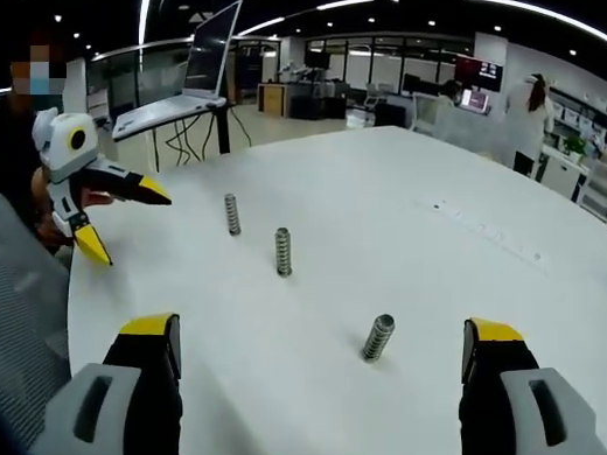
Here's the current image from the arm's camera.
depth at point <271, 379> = 17.2 centimeters.
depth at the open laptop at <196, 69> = 54.3 centimeters.
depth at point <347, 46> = 518.1 centimeters.
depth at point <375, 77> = 529.5 centimeters.
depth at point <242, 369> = 17.8 centimeters.
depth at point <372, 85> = 506.6 centimeters.
